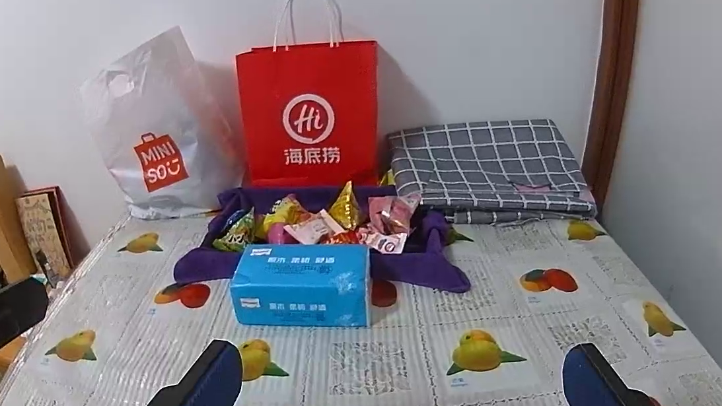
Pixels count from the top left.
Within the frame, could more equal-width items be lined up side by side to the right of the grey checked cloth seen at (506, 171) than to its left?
No
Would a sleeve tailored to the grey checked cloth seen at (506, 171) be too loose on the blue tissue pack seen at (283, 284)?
Yes
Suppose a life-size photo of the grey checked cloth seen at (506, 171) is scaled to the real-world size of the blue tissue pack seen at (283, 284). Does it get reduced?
Yes
